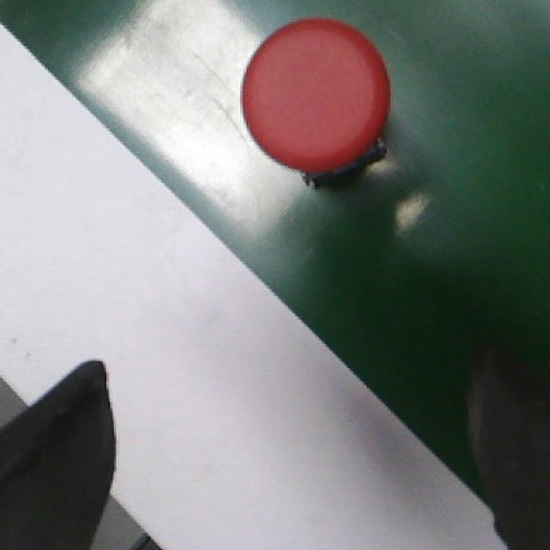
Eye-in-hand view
Prompt: Please estimate the fingertips' distance from the red button.
1: 0.065 meters
2: 0.121 meters
Response: 1: 0.065 meters

